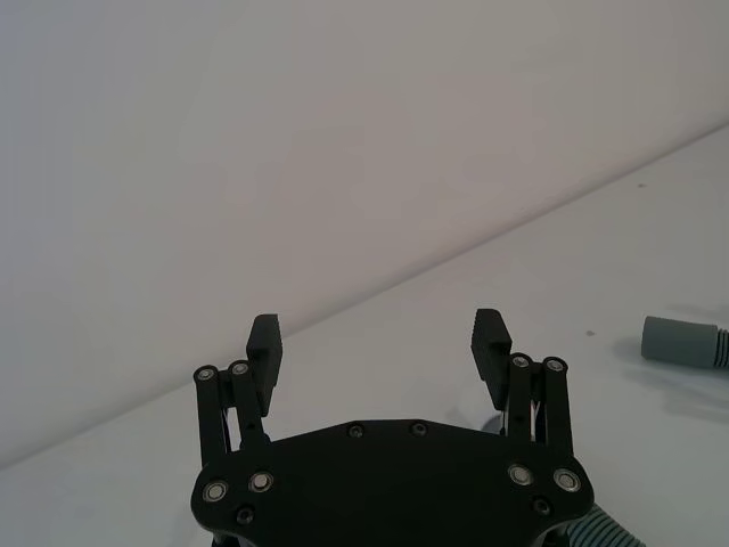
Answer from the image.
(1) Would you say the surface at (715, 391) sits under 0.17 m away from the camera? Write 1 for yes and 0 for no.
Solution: 0
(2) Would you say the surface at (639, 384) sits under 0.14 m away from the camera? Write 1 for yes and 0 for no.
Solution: 0
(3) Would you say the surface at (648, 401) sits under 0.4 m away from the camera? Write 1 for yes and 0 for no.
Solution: 1
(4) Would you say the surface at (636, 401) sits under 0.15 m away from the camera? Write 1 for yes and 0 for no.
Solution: 0
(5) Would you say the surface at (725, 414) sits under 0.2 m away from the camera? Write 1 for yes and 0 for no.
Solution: 0
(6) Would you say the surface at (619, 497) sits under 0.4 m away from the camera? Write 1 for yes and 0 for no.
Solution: 1
